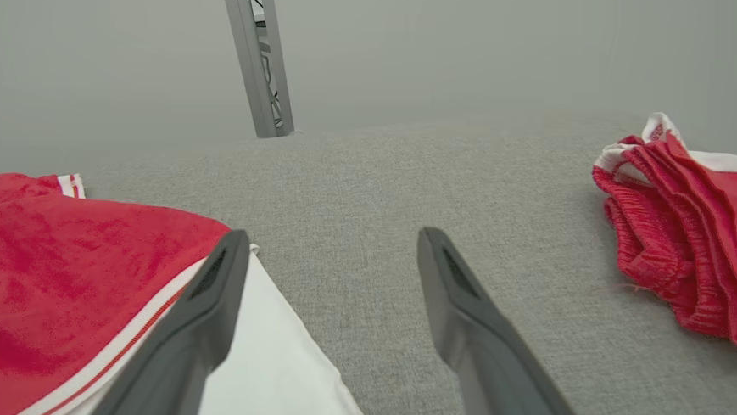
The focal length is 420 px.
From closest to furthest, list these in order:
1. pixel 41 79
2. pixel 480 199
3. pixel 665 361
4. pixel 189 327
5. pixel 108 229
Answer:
1. pixel 189 327
2. pixel 665 361
3. pixel 108 229
4. pixel 480 199
5. pixel 41 79

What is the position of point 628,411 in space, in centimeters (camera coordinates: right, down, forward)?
(10.1, 7.9, 17.8)

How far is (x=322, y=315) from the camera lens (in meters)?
0.213

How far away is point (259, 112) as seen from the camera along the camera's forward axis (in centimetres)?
66.8

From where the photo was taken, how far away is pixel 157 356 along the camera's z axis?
2.76 inches

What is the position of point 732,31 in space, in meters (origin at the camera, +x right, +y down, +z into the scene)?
(0.561, -0.270, 0.656)

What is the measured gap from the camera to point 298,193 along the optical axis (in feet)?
0.995

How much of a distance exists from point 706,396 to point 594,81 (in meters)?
0.621

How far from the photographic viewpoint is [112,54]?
1.879 ft

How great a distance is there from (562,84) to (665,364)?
591mm

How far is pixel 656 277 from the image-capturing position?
20.8cm

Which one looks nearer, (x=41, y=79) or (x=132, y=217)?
(x=132, y=217)

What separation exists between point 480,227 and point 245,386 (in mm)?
163

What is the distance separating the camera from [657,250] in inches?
8.18

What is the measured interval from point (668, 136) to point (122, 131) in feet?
2.312

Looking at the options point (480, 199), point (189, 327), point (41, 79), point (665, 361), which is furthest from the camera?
point (41, 79)

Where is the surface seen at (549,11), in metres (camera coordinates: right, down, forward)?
(0.267, -0.289, 0.616)

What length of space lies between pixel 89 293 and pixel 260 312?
91 mm

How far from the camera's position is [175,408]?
0.066 meters

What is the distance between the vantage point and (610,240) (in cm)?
25.7

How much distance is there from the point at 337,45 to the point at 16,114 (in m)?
0.531

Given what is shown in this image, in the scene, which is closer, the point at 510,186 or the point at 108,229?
the point at 108,229
